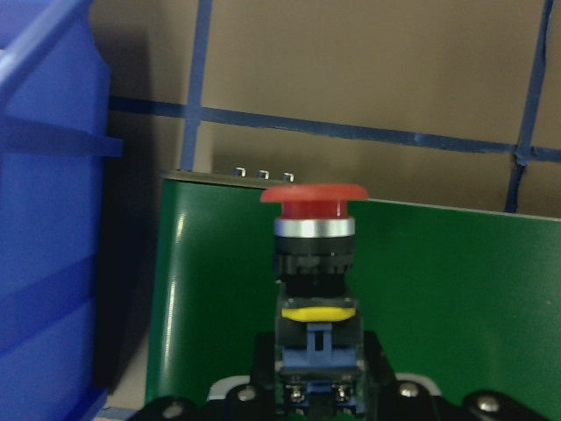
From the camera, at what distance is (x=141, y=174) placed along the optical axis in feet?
0.94

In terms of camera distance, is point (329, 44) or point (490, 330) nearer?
point (490, 330)

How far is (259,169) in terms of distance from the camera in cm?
28.7

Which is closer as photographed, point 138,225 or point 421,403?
point 421,403

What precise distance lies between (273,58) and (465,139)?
0.15 m

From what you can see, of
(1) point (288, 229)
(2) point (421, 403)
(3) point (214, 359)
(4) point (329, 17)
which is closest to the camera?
(2) point (421, 403)

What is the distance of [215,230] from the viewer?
21.8 centimetres

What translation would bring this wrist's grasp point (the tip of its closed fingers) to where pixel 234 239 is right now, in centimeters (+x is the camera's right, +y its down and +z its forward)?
(-3.9, -4.2, 5.9)

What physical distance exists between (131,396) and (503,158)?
32.2 centimetres

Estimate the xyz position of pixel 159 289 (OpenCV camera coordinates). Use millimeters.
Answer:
(-68, 44, 221)

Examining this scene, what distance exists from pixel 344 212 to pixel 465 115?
0.18 metres

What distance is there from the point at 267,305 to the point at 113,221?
0.14 m

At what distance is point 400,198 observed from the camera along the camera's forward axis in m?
0.29

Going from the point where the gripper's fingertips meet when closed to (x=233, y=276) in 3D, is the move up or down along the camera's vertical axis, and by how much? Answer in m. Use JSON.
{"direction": "up", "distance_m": 0.022}

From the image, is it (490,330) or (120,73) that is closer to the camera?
(490,330)

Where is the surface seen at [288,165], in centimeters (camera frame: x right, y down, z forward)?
(0.3, -3.1, 28.7)

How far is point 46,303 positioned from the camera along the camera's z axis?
0.775 feet

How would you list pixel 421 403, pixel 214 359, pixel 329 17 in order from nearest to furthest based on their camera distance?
pixel 421 403 < pixel 214 359 < pixel 329 17

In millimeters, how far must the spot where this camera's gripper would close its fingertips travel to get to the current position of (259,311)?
67

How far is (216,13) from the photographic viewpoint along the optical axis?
10.93 inches

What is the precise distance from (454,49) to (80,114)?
250 mm

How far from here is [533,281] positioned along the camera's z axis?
0.734 feet

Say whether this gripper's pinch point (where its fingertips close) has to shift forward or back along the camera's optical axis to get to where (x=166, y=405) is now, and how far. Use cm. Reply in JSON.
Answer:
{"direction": "back", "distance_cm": 5.6}

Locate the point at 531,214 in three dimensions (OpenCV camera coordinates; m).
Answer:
(0.177, 0.003, 0.290)

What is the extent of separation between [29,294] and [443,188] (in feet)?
0.88

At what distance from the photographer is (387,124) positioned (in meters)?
0.28

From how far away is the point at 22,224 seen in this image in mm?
205
